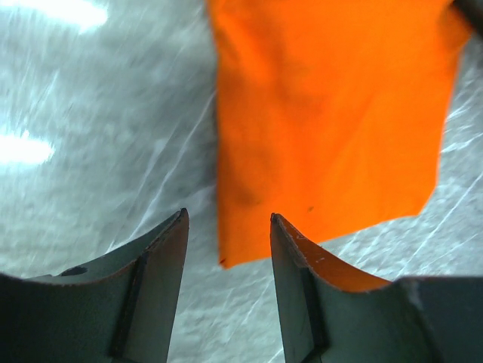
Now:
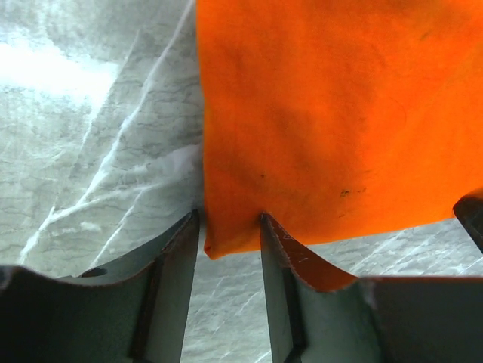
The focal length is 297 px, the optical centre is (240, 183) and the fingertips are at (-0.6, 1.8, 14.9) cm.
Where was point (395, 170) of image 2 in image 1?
[340, 190]
